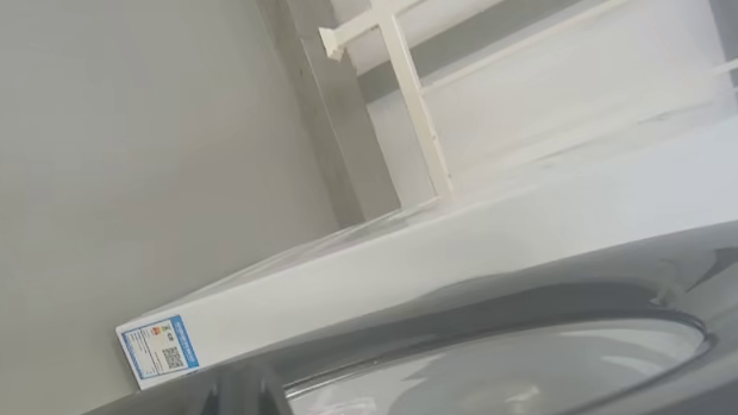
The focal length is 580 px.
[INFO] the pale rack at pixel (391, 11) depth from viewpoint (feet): 4
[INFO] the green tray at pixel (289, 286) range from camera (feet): Can't see any green tray
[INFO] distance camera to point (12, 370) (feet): 2
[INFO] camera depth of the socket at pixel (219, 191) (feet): Socket not visible
